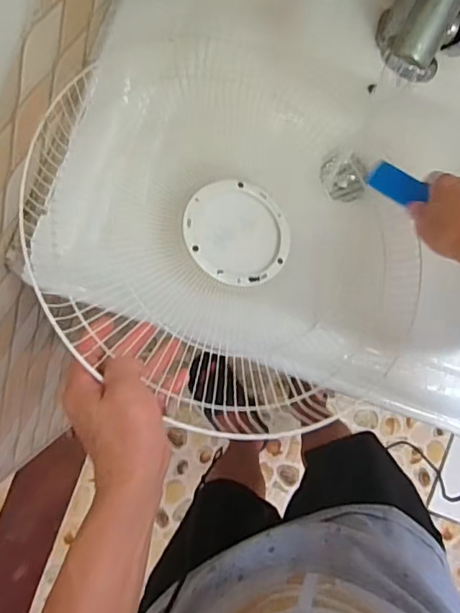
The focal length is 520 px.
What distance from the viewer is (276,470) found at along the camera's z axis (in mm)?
1365

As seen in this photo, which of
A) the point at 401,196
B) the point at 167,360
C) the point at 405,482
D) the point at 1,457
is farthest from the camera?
the point at 1,457

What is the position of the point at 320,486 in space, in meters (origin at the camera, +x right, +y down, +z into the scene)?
(0.130, 0.236, 0.737)

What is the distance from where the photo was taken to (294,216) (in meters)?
0.685

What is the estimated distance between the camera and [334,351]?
0.572 metres

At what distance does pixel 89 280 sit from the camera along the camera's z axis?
585mm

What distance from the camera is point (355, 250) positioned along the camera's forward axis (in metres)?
0.638

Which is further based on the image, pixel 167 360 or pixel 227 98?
pixel 227 98

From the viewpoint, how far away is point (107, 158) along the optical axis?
57.4 cm

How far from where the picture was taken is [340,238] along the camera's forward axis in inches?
25.70

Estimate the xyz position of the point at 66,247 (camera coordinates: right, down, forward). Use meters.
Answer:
(-0.165, -0.068, 0.569)

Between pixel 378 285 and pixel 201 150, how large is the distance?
10.62 inches

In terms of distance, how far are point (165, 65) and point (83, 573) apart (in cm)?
47.8

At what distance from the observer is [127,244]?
1.979 ft

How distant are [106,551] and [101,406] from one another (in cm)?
9.6

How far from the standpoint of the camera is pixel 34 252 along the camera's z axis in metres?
0.564

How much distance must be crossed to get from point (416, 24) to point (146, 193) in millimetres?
368

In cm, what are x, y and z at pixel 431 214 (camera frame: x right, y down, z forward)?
(19.9, -9.3, 47.7)

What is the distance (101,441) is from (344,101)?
481 mm

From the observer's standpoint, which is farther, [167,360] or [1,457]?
[1,457]

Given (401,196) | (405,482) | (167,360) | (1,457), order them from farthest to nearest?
(1,457) → (405,482) → (401,196) → (167,360)

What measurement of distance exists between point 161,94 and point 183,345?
0.933 ft
